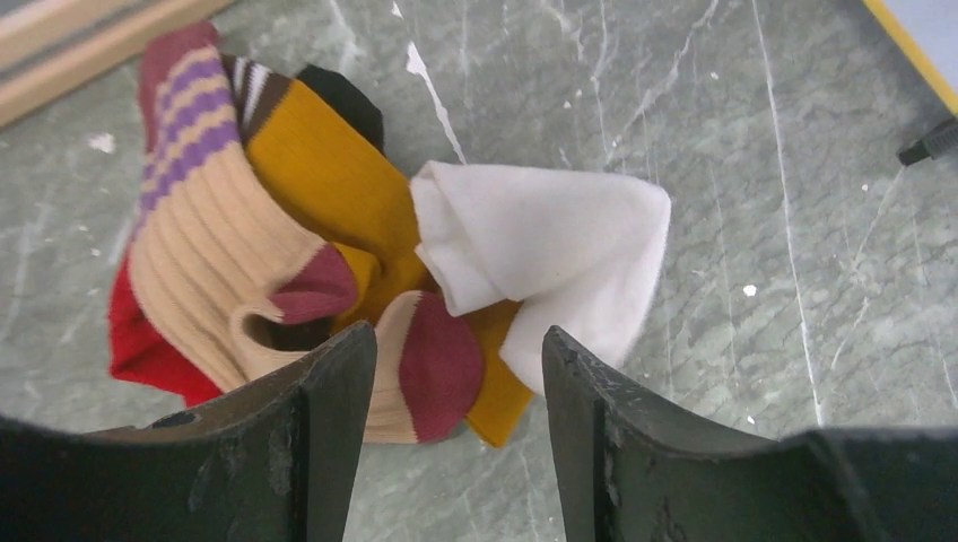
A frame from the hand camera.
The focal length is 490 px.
[request] I need the 3D location of the heaped socks in the camera's coordinate frame (x right, y down, z forward). What is it in m?
[reply] (-0.062, -0.026, 0.219)
[request] Along the camera's axes (x right, y down, z forward), how many m is the loose white sock from the gripper's fingertips in x, in y, and in z? Make each value positive if it lies on that axis's positive side of the fingertips.
[reply] (0.039, -0.031, 0.061)
